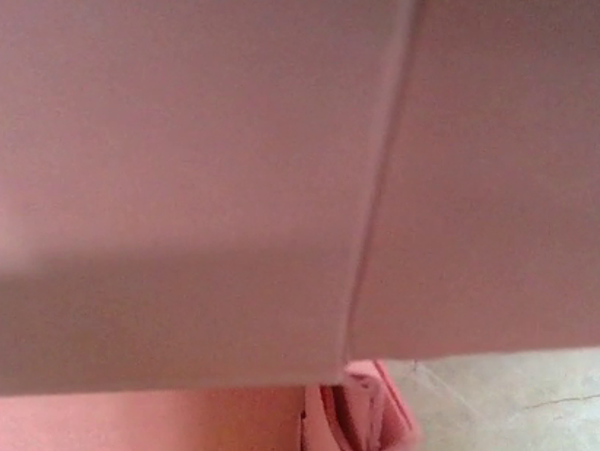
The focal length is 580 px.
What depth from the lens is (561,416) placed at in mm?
92

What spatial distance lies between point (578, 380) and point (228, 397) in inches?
2.27

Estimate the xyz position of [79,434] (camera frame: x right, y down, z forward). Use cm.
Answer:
(-3.3, 3.1, 8.6)

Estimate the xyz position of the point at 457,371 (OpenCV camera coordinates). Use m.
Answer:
(0.025, 0.023, 0.089)

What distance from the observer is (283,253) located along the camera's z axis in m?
0.05

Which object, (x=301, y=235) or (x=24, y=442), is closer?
(x=301, y=235)

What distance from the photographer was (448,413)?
9.0 cm

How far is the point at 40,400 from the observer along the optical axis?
8.5 cm

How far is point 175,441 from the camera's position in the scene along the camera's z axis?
0.09 m

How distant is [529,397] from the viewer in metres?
0.09

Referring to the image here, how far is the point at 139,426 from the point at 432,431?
0.05 meters

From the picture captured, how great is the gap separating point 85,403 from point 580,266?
0.07 meters

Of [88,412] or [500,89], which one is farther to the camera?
[88,412]

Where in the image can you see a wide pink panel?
[323,140]

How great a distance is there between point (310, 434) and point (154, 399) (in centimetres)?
2.5

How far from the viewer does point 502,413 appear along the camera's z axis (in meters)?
0.09

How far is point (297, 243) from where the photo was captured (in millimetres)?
47
